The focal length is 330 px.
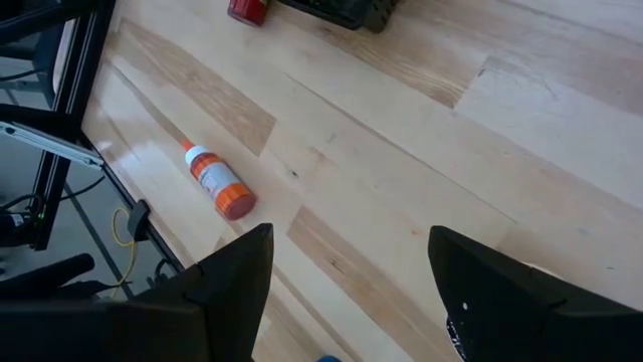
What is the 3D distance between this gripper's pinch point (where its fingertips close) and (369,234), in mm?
178

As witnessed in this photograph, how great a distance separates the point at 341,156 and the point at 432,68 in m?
0.104

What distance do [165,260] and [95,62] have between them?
0.371 m

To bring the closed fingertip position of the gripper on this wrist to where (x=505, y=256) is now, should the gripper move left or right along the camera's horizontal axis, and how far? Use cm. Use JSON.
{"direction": "right", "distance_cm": 3.5}

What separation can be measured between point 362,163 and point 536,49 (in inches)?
5.80

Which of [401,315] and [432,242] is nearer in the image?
[432,242]

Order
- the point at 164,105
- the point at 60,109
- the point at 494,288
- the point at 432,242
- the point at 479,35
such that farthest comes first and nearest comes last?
the point at 60,109 > the point at 164,105 > the point at 479,35 > the point at 432,242 > the point at 494,288

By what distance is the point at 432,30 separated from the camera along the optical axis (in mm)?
253

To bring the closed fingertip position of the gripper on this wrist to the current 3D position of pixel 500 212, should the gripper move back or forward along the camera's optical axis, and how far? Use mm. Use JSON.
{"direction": "forward", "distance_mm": 119}

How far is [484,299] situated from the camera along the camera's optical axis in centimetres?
7.5

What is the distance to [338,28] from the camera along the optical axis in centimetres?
29.9

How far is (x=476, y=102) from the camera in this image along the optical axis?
9.31 inches

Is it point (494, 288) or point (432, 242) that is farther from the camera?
point (432, 242)

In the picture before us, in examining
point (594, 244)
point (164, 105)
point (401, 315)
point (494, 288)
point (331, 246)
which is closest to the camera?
point (494, 288)

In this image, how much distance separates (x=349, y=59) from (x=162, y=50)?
30.1cm

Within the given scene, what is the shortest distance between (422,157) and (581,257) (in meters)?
0.121

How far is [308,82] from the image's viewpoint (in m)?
0.316

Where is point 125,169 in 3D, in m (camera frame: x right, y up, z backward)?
(-0.305, 0.021, -0.504)

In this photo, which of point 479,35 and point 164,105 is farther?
point 164,105

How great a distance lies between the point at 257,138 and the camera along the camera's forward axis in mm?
353

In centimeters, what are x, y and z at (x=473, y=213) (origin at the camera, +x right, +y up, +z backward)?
(11.1, -2.2, -23.8)

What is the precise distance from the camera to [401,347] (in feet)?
0.878

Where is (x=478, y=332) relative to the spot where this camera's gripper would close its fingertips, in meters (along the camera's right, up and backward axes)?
(0.028, -0.018, 0.030)

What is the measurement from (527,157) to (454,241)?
6.62 inches

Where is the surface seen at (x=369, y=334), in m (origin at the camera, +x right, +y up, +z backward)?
(0.041, -0.132, -0.283)

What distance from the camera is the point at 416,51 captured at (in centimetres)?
26.0

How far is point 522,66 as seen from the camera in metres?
0.221
